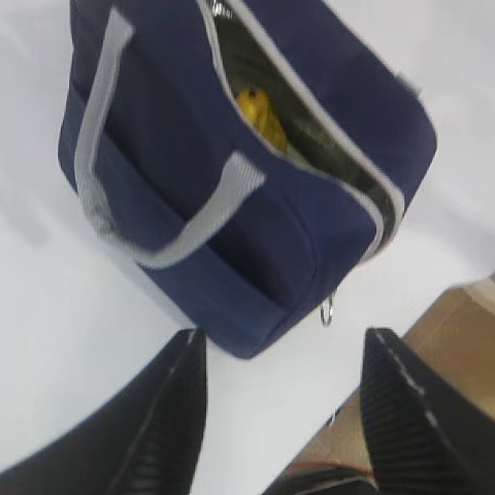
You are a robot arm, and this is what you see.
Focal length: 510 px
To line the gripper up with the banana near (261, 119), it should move 0.013 m to the left and 0.028 m up.
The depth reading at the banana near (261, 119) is 0.311 m.
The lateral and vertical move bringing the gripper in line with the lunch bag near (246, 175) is 0.017 m to the left and 0.016 m up.
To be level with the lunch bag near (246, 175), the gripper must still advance 0.128 m.
